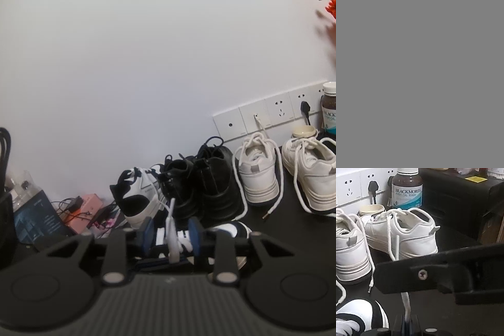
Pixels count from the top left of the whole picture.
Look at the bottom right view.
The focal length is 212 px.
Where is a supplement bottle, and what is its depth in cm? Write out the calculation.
Position in the image: (407, 186)
Edge pixels: (391, 186), (422, 186)
Size in the image = 422 − 391 = 31 px
True size ≈ 9.9 cm
Depth = focal length × true size ÷ size in the image = 212 × 9.9 ÷ 31 = 67.7 cm
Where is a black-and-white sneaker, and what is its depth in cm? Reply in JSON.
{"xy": [355, 315], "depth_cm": 26.4}
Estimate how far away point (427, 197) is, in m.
0.679
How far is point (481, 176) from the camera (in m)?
0.640
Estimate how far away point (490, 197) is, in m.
0.574
